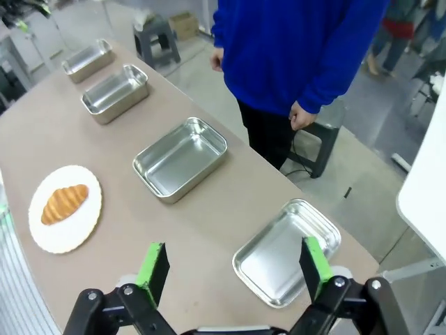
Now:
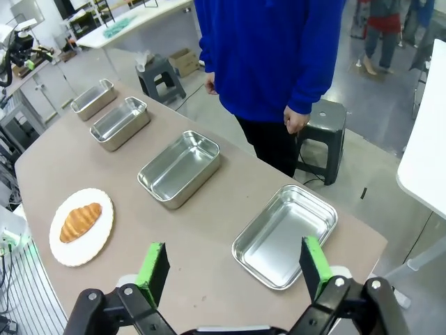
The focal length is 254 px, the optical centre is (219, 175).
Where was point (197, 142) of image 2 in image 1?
[200, 129]
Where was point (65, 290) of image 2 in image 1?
[45, 278]
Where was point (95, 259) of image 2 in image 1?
[80, 248]
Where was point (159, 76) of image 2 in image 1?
[156, 37]
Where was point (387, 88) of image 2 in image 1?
[386, 90]
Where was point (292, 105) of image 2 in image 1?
[302, 103]
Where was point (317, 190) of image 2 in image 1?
[302, 182]
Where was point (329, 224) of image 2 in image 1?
[329, 244]
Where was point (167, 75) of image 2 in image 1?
[164, 37]
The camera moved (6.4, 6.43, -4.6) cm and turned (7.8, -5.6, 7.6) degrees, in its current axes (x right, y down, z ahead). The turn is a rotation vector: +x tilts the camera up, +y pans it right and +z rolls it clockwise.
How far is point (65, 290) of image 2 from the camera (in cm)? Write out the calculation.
In image 1: (45, 278)
Lens distortion: too large to triangulate
Estimated depth ≈ 50.9 cm
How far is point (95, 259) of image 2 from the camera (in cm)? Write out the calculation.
In image 1: (80, 248)
Lens distortion: too large to triangulate
Estimated depth ≈ 54.4 cm
